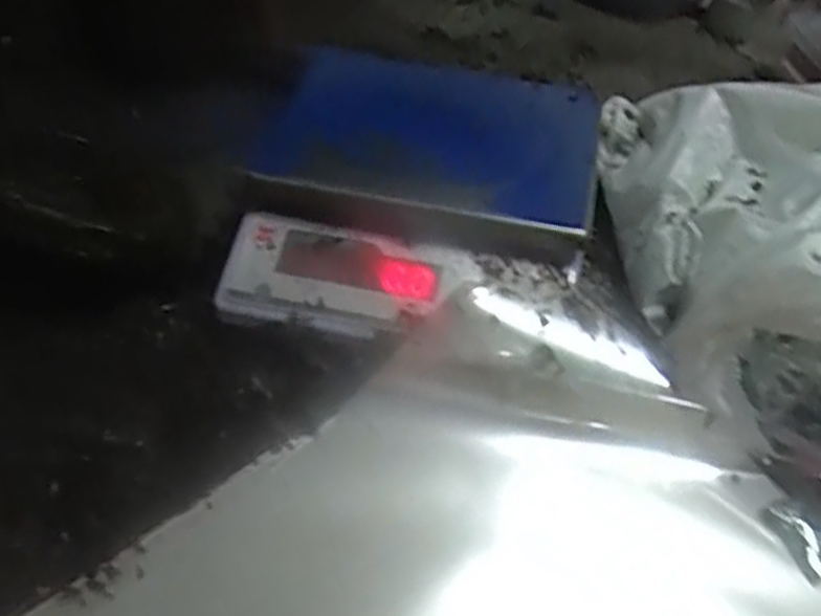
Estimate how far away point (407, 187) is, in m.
0.67
